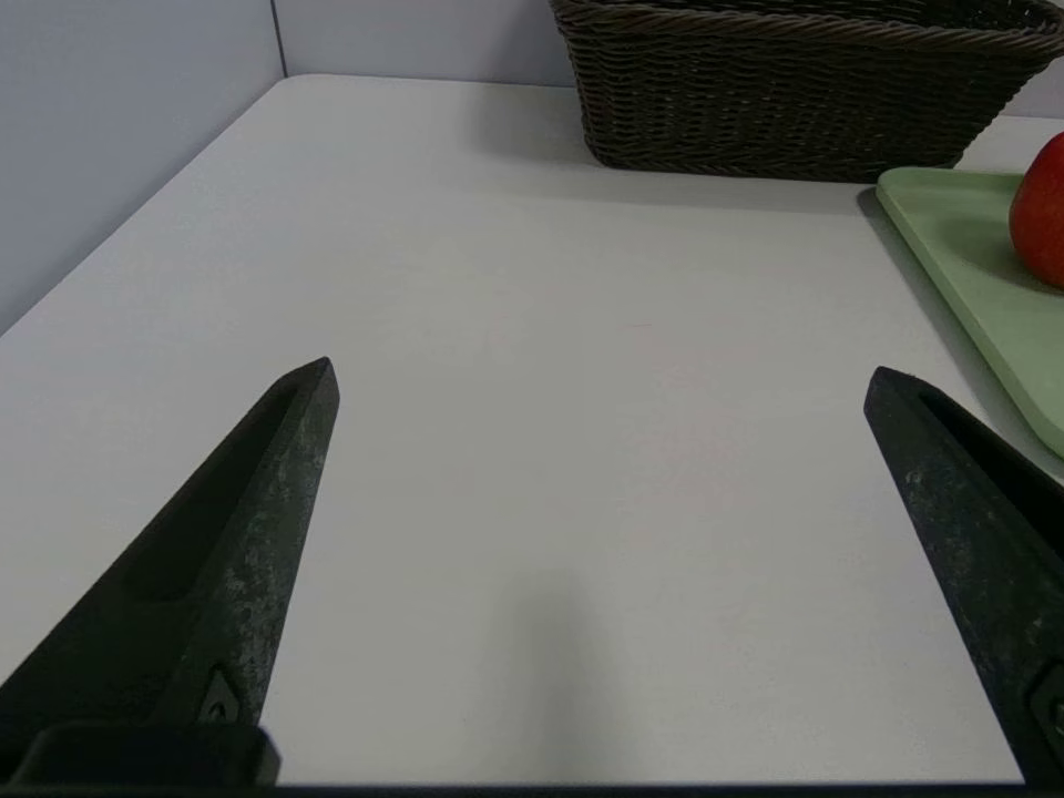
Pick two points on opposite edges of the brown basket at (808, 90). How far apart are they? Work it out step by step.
Physical size ≈ 24.7 cm
Opposite edges: (579, 90), (1016, 90)
Size in pixels = 1016 − 579 = 437 px
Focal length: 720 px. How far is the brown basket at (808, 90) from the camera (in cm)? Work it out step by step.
Distance = focal length × physical size ÷ size in pixels = 720 × 24.7 ÷ 437 = 40.7 cm
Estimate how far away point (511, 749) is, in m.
0.177
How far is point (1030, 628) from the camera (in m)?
0.081
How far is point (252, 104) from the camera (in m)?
0.527
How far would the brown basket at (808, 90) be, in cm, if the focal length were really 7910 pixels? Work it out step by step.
Distance = focal length × physical size ÷ size in pixels = 7910 × 24.7 ÷ 437 = 447.1 cm
